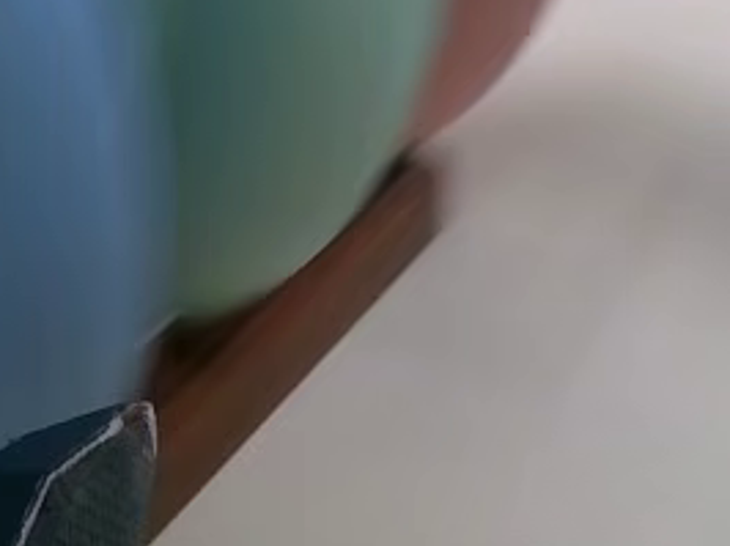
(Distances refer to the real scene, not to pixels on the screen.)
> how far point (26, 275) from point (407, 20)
Approx. 8.2 centimeters
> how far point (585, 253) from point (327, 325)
Approx. 7.9 centimeters
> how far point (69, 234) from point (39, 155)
Approx. 1.0 centimeters
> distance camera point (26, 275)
Approx. 11.9 centimeters
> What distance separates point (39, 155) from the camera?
Approx. 11.1 centimeters
